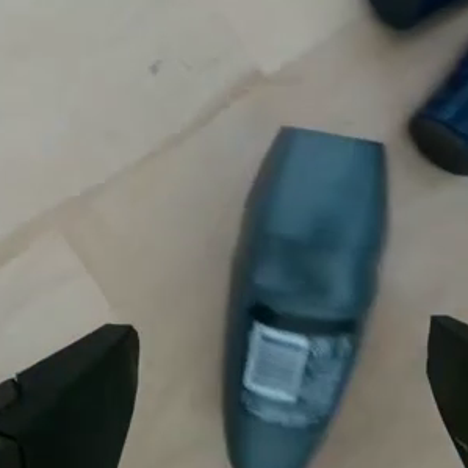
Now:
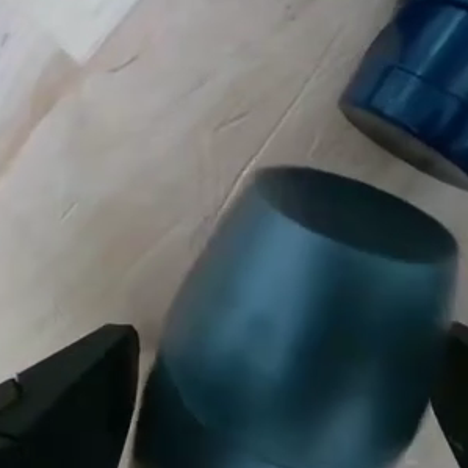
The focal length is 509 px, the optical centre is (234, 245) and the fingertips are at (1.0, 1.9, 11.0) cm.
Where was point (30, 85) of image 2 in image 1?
[232, 83]
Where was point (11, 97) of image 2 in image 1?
[221, 86]
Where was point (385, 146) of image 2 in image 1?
[427, 152]
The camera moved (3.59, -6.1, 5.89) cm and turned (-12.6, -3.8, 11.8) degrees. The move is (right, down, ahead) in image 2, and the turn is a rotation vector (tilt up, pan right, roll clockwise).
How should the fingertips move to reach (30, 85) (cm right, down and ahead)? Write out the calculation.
Match in image 1: (232, 83)
Lens distortion: small
Corrected for the turn = (232, 83) rotated by (12.6, 3.8, -11.8) degrees = (218, -50)
Shift in x = 218 − 30 = 188 px
Pixels from centre = 218 − 234 = -16 px
Depth = (focal length × move right − pixels from centre × move ahead) / shift = (509 × 3.59 − (-16) × 5.89) / 188 = (1827.31 − (-94.24)) / 188 = 1921.55 / 188 = 10.2 cm
Right of the camera = (x − centre x) × depth / focal length = (30 − 234) × 10.2 / 509 = -4.1 cm
Down from the camera = (y − centre y) × depth / focal length = (85 − 245) × 10.2 / 509 = -3.2 cm
Offset = (right, down, depth) − fingertips = (-4.1, -3.2, 10.2) − (1.0, 1.9, 11.0) = (-5.1, -5.1, -0.8) cm
Between the fingers? no
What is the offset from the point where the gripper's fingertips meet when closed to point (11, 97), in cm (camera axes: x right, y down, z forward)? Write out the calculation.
Match in image 1: (221, 86)
Lens distortion: small
Corrected for the turn = (221, 86) rotated by (12.6, 3.8, -11.8) degrees = (207, -44)
Shift in x = 207 − 11 = 196 px
Pixels from centre = 207 − 234 = -27 px
Depth = (focal length × move right − pixels from centre × move ahead) / shift = (509 × 3.59 − (-27) × 5.89) / 196 = (1827.31 − (-159.03)) / 196 = 1986.34 / 196 = 10.1 cm
Right of the camera = (x − centre x) × depth / focal length = (11 − 234) × 10.1 / 509 = -4.4 cm
Down from the camera = (y − centre y) × depth / focal length = (97 − 245) × 10.1 / 509 = -2.9 cm
Offset = (right, down, depth) − fingertips = (-4.4, -2.9, 10.1) − (1.0, 1.9, 11.0) = (-5.4, -4.8, -0.9) cm
Between the fingers? no
